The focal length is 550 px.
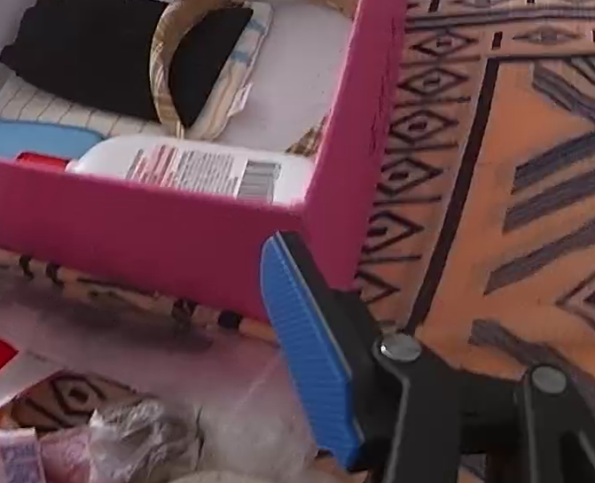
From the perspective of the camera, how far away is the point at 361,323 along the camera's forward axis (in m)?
0.10

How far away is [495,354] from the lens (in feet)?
0.72

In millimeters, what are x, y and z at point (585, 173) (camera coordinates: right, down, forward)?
(149, -23, 248)

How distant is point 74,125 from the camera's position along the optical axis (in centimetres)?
30.8

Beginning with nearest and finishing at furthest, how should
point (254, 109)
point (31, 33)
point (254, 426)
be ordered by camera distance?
point (254, 426) → point (254, 109) → point (31, 33)

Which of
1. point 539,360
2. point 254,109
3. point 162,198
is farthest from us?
point 254,109

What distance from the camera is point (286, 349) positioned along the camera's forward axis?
107 mm

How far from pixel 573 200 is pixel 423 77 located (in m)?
0.12

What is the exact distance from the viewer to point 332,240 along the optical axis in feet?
0.61

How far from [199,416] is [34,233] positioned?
119 mm

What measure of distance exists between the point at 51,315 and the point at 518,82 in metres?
0.27

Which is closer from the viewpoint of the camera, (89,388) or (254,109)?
(89,388)

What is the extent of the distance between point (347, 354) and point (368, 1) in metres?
0.15

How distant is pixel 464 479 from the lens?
0.20m

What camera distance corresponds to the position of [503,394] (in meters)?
0.09

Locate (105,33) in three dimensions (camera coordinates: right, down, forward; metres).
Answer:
(-0.128, -0.141, 0.333)

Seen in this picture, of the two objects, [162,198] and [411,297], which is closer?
[162,198]

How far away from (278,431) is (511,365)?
10.0cm

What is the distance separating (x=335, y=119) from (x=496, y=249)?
4.78 inches

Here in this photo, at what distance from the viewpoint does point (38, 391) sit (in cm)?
24.0

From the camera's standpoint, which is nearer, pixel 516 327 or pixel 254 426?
pixel 254 426

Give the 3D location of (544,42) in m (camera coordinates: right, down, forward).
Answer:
(0.158, -0.105, 0.293)

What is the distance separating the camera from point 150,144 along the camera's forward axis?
0.823 ft
